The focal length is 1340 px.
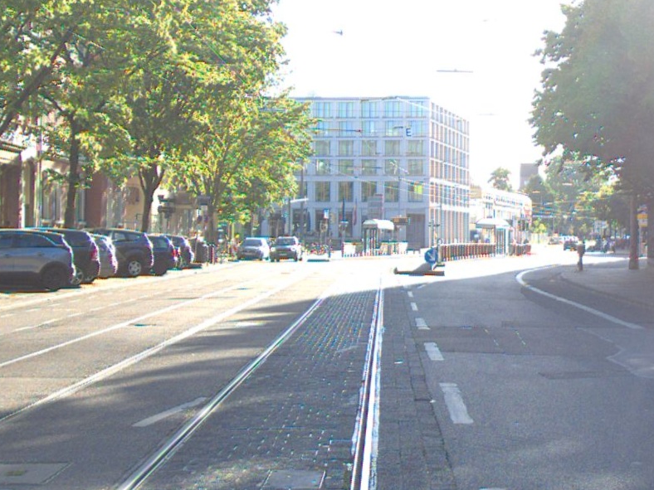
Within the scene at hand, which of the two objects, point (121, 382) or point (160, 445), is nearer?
point (160, 445)

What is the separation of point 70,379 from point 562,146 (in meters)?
46.1

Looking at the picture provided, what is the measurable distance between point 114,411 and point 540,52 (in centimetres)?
4029

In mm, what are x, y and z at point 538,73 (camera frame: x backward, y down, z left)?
(-50415, -6224, -8019)

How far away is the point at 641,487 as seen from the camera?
815cm

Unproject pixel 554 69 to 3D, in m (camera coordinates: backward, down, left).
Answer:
(-48.42, -6.15, -8.31)

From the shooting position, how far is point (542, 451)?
9537mm

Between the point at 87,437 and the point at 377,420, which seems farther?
the point at 377,420

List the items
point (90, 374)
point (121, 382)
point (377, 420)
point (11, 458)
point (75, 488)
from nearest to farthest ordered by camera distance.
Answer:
1. point (75, 488)
2. point (11, 458)
3. point (377, 420)
4. point (121, 382)
5. point (90, 374)

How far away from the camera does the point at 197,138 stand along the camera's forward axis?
5846 centimetres

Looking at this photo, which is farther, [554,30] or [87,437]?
[554,30]

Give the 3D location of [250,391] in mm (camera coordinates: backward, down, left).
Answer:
(-13233, 1365, 735)

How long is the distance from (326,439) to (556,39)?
139 ft

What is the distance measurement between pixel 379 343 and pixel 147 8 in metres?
18.0

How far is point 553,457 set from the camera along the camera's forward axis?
9.26 metres

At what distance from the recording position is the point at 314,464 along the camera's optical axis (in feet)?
29.4

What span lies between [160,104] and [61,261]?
19.1m

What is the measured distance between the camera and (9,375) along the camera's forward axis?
14895 millimetres

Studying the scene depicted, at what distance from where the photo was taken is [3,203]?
55.6m

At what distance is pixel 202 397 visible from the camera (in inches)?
511

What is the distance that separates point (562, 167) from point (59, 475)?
52.3m

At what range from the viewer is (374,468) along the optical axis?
29.0 feet

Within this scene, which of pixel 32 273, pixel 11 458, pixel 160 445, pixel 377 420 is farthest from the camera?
pixel 32 273
